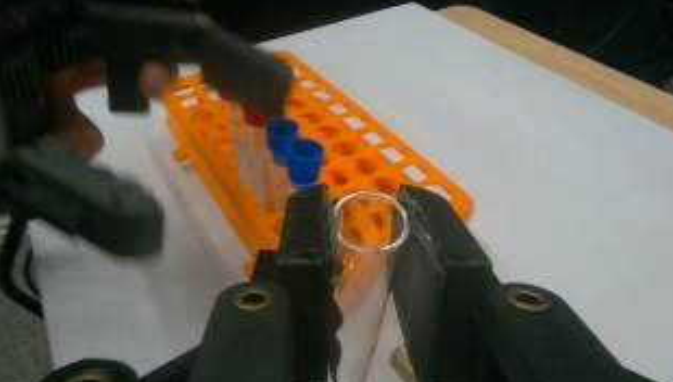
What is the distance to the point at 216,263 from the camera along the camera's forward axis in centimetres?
30.5

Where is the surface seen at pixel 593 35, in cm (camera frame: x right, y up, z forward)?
(76.7, 46.3, 144.6)

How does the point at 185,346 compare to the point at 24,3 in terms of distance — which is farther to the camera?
the point at 185,346

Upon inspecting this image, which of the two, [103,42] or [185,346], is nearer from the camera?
[103,42]

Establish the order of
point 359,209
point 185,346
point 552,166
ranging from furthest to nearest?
point 552,166 > point 185,346 > point 359,209

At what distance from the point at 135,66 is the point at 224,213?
0.462 feet

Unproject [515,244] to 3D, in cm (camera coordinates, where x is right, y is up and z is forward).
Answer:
(12.0, -3.6, 31.9)

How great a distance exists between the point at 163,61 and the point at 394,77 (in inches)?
13.12

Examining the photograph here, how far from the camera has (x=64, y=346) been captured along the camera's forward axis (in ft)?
0.85

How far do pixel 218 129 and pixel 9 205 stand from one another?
23.3 cm

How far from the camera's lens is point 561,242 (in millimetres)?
322

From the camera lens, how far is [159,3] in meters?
0.20

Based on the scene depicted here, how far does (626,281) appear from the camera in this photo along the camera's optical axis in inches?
11.73

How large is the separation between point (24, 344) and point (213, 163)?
978 mm

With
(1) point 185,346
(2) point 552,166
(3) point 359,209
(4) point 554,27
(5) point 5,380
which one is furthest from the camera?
(4) point 554,27

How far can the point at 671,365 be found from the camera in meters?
0.26

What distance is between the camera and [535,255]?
313 millimetres

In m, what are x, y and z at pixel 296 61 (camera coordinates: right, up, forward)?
(-0.035, 0.113, 0.415)

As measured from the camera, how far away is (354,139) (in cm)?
32.7

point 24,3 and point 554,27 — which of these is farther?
point 554,27

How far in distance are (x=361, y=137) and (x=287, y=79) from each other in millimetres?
145

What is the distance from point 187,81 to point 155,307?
0.642ft

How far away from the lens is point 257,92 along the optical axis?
196 millimetres
